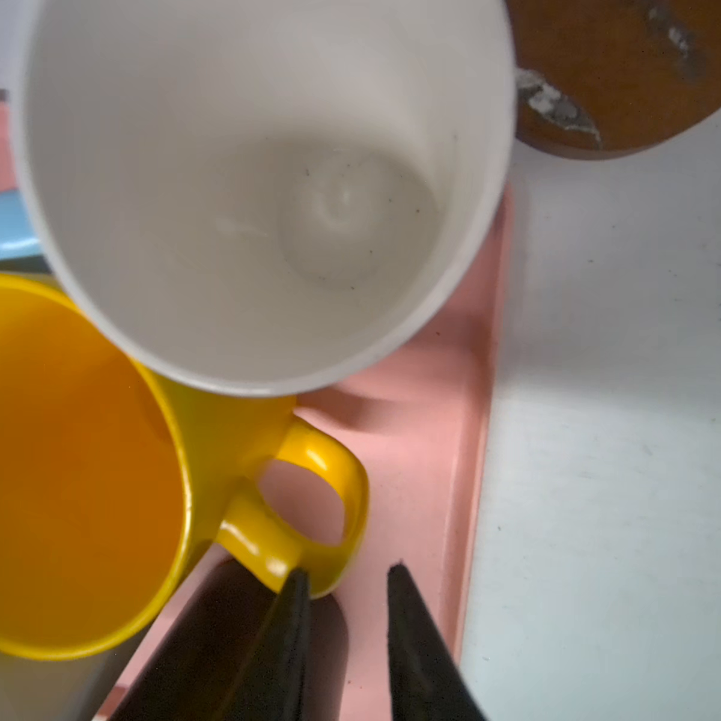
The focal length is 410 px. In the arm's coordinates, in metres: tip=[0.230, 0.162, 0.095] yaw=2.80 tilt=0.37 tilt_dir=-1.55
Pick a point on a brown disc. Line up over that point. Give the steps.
Brown disc: at (636, 66)
Going straight down, the gripper lands at: (357, 544)
Error right in the image ~ 0.088 m
Error up in the image ~ 0.138 m
Image right, in the arm's axes = (cos(yaw), sin(yaw)) = (cos(2.80), sin(2.80)) = (-0.942, 0.335)
Image up, in the arm's axes = (-sin(yaw), cos(yaw)) = (-0.335, -0.942)
Move = error right * image right + error up * image up = 0.088 * (-0.942, 0.335) + 0.138 * (-0.335, -0.942) = (-0.129, -0.101) m
Goal = tip + move = (0.230, 0.162) + (-0.129, -0.101) = (0.101, 0.061) m
Length of the move = sqrt((-0.129)**2 + (-0.101)**2) = 0.164 m
Lined up already (within 0.02 m)? 0.164 >= 0.02, so no
